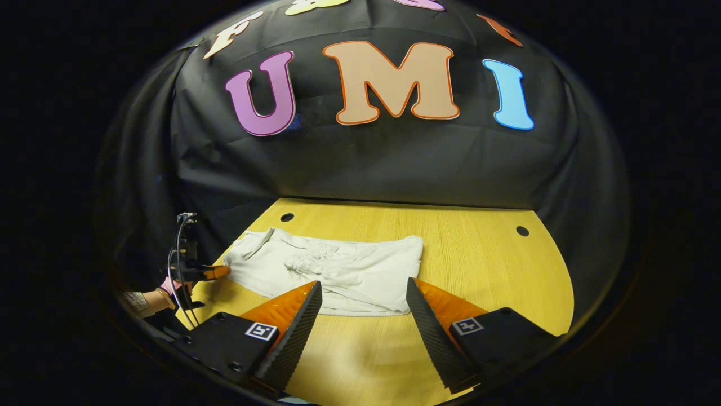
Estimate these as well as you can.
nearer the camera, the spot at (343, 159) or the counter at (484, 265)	the counter at (484, 265)
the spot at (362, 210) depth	66cm
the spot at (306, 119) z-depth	47cm
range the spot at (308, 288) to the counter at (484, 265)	45cm
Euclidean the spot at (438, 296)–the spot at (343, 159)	52cm
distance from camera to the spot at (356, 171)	58cm
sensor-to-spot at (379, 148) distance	51cm
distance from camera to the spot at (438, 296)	11cm
